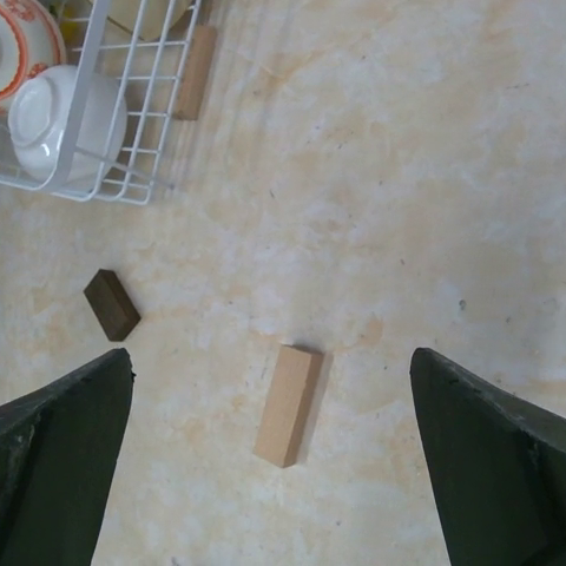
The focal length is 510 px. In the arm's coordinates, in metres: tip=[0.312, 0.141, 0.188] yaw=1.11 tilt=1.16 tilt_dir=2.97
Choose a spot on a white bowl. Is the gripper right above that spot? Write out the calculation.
White bowl: at (43, 100)
Where the gripper would land: (435, 375)
Gap right in the image ≈ -0.273 m
Gap up in the image ≈ 0.215 m
Image right, in the arm's axes = (cos(yaw), sin(yaw)) = (cos(1.11), sin(1.11)) = (0.445, 0.896)
Image up, in the arm's axes = (-sin(yaw), cos(yaw)) = (-0.896, 0.445)
Move = gap right · image right + gap up · image up = -0.273 · (0.445, 0.896) + 0.215 · (-0.896, 0.445) = (-0.314, -0.149) m
Target = tip + move = (0.312, 0.141) + (-0.314, -0.149) = (-0.002, -0.008) m
Distance to move = √((-0.314)² + (-0.149)²) = 0.348 m
Lined up (within 0.02 m)? 0.348 ≥ 0.02, so no
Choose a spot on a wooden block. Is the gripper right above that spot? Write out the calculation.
Wooden block: at (300, 364)
Where the gripper would land: (435, 375)
Gap right in the image ≈ -0.082 m
Gap up in the image ≈ 0.007 m
Image right, in the arm's axes = (cos(yaw), sin(yaw)) = (cos(1.11), sin(1.11)) = (0.445, 0.896)
Image up, in the arm's axes = (-sin(yaw), cos(yaw)) = (-0.896, 0.445)
Move = gap right · image right + gap up · image up = -0.082 · (0.445, 0.896) + 0.007 · (-0.896, 0.445) = (-0.043, -0.070) m
Target = tip + move = (0.312, 0.141) + (-0.043, -0.070) = (0.269, 0.071) m
Distance to move = √((-0.043)² + (-0.070)²) = 0.082 m
Lined up (within 0.02 m)? 0.082 ≥ 0.02, so no
